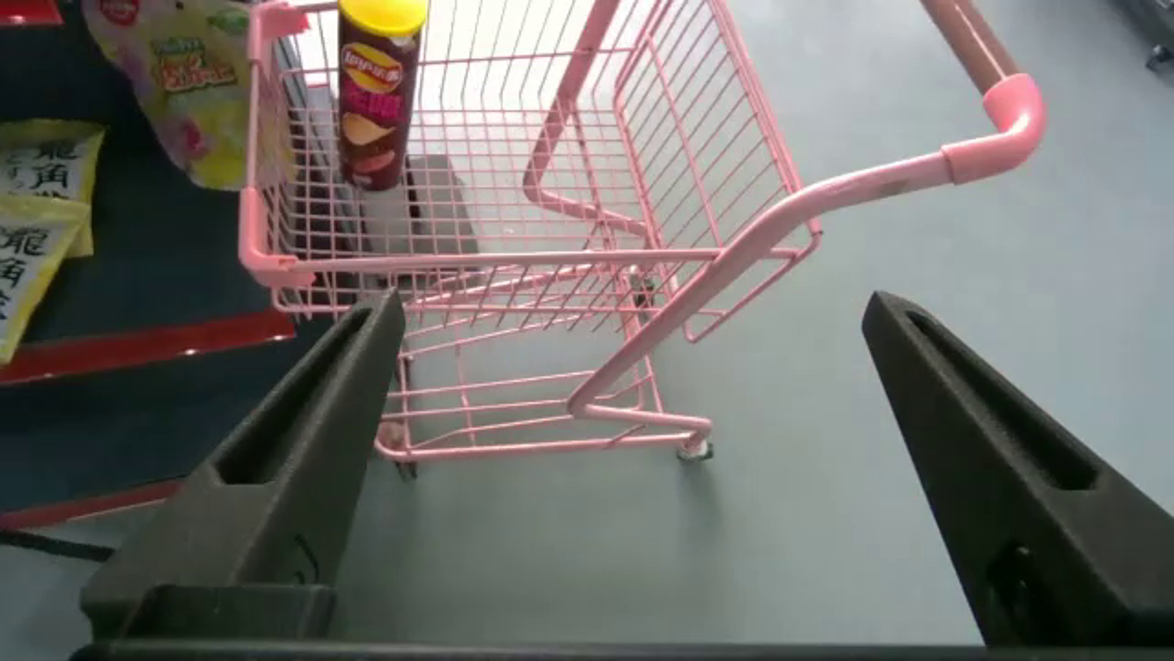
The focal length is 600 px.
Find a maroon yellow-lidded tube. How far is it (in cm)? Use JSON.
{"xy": [380, 101], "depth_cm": 53.8}
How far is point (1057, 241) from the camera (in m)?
1.64
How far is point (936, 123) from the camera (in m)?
1.74
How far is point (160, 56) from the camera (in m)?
0.61
